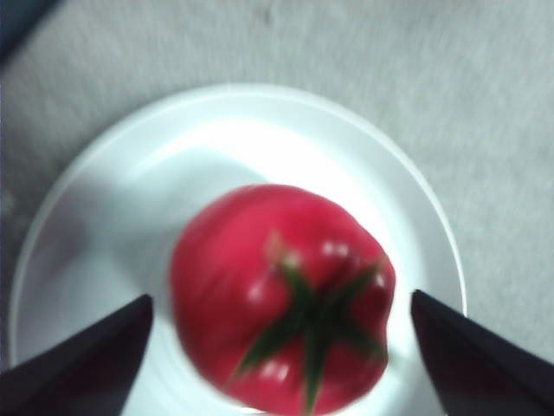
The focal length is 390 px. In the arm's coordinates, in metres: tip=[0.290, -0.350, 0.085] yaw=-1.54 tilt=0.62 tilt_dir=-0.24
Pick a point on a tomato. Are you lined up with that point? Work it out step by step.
Tomato: at (282, 298)
Going straight down, the gripper lands at: (286, 302)
Error right in the image ≈ -0.004 m
Error up in the image ≈ 0.001 m
Image right, in the arm's axes = (cos(yaw), sin(yaw)) = (cos(-1.54), sin(-1.54)) = (0.031, -1.000)
Image up, in the arm's axes = (-sin(yaw), cos(yaw)) = (1.000, 0.031)
Move = error right × image right + error up × image up = -0.004 × (0.031, -1.000) + 0.001 × (1.000, 0.031) = (0.001, 0.004) m
New position = tip + move = (0.290, -0.350) + (0.001, 0.004) = (0.291, -0.346) m
Distance to move = √(0.001² + 0.004²) = 0.004 m
Lined up (within 0.02 m)? 0.004 < 0.02, so yes
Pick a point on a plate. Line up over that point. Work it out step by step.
Plate: at (113, 217)
Going straight down, the gripper lands at: (286, 302)
Error right in the image ≈ -0.064 m
Error up in the image ≈ 0.035 m
Image right, in the arm's axes = (cos(yaw), sin(yaw)) = (cos(-1.54), sin(-1.54)) = (0.031, -1.000)
Image up, in the arm's axes = (-sin(yaw), cos(yaw)) = (1.000, 0.031)
Move = error right × image right + error up × image up = -0.064 × (0.031, -1.000) + 0.035 × (1.000, 0.031) = (0.033, 0.065) m
New position = tip + move = (0.290, -0.350) + (0.033, 0.065) = (0.323, -0.285) m
Distance to move = √(0.033² + 0.065²) = 0.073 m
Lined up to begin with (within 0.02 m)? 0.073 ≥ 0.02, so no
